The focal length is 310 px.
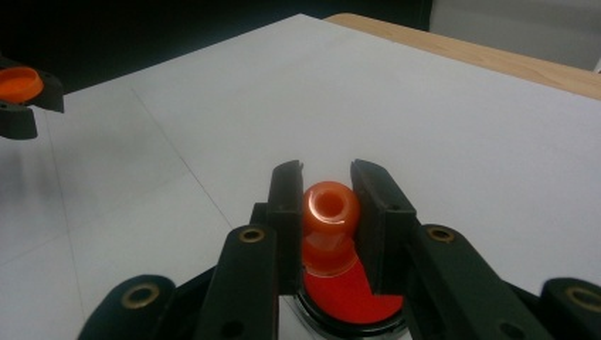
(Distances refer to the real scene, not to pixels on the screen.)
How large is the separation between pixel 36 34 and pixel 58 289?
1.141ft

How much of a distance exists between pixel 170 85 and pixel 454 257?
37.4cm

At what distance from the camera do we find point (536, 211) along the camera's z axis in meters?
0.182

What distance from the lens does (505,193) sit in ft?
0.638

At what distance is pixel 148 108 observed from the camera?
1.082ft

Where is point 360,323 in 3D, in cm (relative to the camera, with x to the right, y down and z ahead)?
(2.7, 6.8, 13.6)

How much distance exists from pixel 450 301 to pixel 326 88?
11.34 inches

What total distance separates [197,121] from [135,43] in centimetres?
24.3

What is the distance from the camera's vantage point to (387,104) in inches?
11.22

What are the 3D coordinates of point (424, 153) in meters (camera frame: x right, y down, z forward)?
(0.093, -0.012, 0.230)

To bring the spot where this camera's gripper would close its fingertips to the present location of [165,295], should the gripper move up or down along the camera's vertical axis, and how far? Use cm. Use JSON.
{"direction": "down", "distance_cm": 1.7}

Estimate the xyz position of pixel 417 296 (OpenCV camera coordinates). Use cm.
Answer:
(2.7, 2.9, 6.9)

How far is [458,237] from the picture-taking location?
0.070 m

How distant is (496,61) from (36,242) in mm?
470

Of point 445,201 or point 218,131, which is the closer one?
point 445,201

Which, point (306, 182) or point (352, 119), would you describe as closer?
point (306, 182)

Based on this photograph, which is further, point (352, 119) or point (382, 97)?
point (382, 97)

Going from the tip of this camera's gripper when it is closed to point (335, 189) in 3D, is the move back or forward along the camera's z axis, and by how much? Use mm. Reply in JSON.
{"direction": "back", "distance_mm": 21}

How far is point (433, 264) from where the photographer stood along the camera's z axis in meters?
0.061

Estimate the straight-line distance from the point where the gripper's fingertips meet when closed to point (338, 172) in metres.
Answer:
0.116

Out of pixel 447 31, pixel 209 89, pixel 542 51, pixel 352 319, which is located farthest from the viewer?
pixel 447 31

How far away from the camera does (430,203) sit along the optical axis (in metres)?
0.196

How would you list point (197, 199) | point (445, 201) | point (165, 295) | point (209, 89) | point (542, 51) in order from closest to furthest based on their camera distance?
point (165, 295) → point (445, 201) → point (197, 199) → point (209, 89) → point (542, 51)

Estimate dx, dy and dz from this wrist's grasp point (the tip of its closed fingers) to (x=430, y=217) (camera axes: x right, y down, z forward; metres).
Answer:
(0.071, 0.023, 0.076)

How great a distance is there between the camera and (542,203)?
18.6 centimetres

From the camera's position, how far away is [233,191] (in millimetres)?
224

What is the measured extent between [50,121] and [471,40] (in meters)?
1.692
